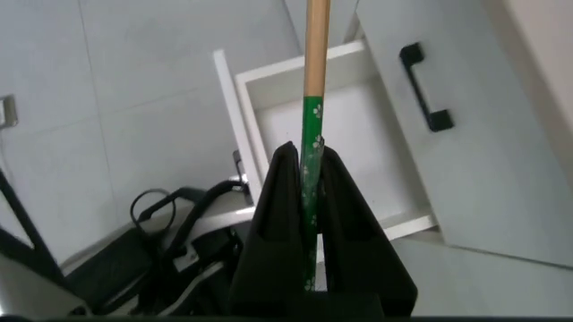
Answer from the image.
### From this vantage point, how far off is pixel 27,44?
approximately 1.151 metres

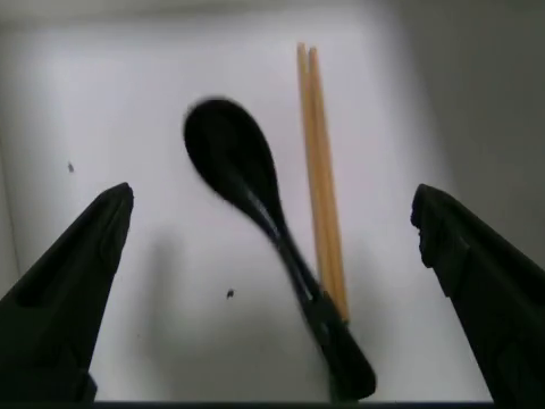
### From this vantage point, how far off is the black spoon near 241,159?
approximately 0.202 metres

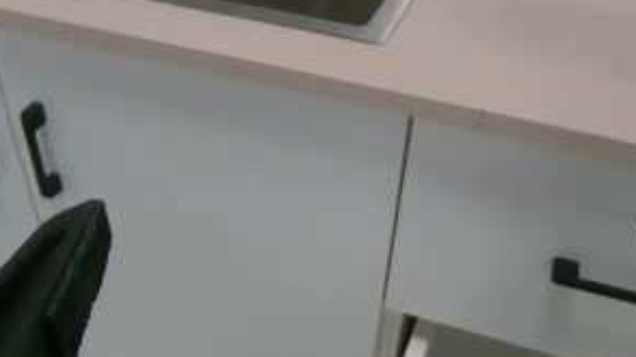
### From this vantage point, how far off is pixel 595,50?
approximately 0.615 metres

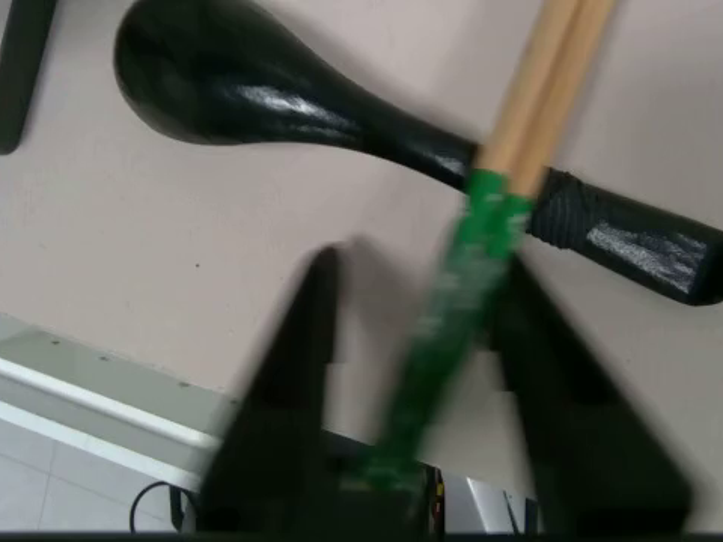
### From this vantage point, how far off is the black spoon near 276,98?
approximately 0.111 metres

